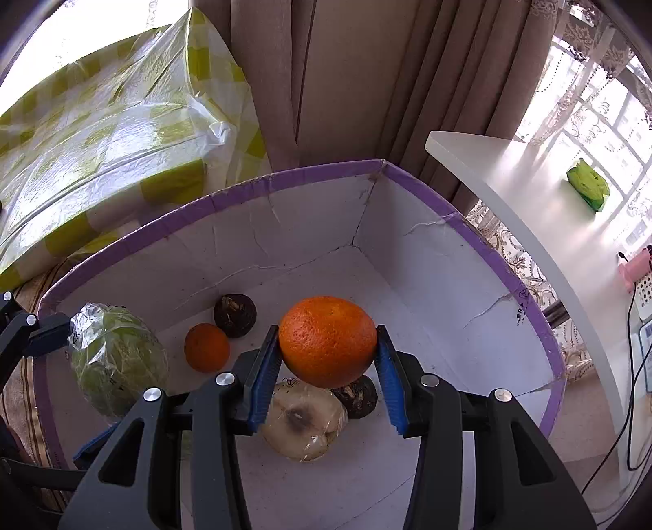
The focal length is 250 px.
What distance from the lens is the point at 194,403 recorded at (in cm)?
6.2

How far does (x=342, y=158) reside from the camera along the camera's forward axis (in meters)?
0.730

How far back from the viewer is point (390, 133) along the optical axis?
68.1 centimetres

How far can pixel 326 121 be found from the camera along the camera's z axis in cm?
58.9

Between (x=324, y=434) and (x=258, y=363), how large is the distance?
0.339 ft

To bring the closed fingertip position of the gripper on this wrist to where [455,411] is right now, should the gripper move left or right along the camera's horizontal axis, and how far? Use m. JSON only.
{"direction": "right", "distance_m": 0.037}

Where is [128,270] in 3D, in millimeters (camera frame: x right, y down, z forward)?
(-137, 0, 132)

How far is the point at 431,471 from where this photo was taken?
4.1cm

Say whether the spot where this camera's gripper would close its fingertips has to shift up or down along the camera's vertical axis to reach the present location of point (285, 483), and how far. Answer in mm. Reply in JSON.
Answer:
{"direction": "down", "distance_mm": 136}

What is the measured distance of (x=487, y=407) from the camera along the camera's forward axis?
63mm

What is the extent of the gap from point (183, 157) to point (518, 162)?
1.464 ft

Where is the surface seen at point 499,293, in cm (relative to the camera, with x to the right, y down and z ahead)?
(13.6, 1.8, 16.6)

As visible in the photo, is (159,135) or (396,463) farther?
(159,135)

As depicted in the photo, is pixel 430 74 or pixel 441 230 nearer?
pixel 441 230

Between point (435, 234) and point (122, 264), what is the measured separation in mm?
240

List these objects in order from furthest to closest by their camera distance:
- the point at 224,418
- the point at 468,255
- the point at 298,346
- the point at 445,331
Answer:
the point at 445,331 → the point at 468,255 → the point at 298,346 → the point at 224,418

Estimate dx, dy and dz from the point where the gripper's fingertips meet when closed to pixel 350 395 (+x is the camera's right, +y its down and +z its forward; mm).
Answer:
(16, 60, 49)

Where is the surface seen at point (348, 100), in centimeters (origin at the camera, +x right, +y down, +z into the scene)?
(5.3, -45.6, 56.0)

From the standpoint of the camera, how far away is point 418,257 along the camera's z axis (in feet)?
0.729

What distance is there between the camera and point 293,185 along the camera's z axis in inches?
6.93

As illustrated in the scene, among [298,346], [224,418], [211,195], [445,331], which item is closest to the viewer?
[224,418]

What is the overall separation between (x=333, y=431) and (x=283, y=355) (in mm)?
93

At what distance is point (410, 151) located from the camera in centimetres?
62.9

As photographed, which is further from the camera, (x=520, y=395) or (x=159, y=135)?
(x=159, y=135)

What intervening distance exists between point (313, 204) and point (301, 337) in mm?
131

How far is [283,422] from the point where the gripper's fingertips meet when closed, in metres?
0.082

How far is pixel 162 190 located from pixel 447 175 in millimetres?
630
